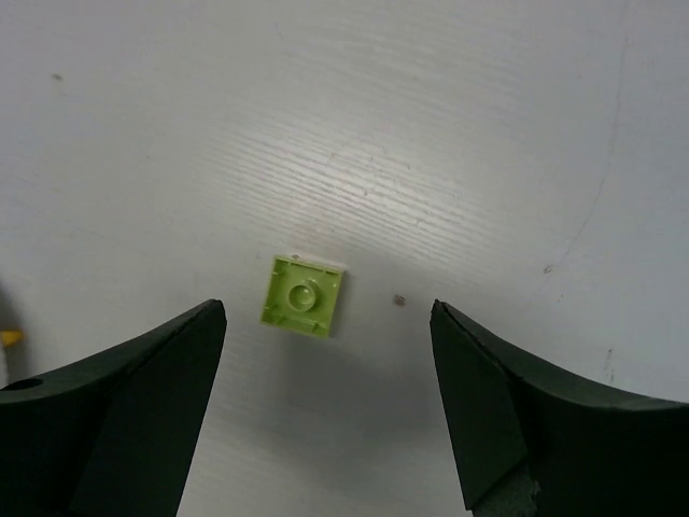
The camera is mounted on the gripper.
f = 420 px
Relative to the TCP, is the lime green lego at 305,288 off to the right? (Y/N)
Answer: N
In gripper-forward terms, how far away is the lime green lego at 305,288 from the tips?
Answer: 35 mm
